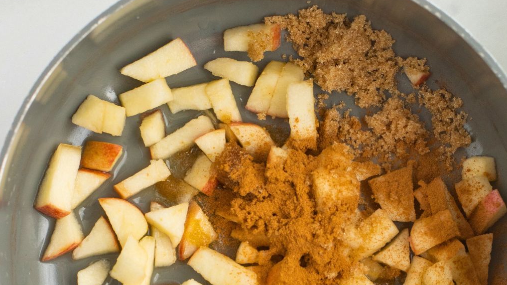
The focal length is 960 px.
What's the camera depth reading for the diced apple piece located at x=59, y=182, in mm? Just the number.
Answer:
346
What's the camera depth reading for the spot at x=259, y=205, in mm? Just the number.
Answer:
339
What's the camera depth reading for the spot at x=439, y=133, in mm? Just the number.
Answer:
357
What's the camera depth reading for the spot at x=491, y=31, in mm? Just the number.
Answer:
361
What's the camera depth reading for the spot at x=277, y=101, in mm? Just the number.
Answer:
355
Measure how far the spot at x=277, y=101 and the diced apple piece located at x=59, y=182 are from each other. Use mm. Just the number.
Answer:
85
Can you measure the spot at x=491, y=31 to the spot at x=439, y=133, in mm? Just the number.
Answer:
44
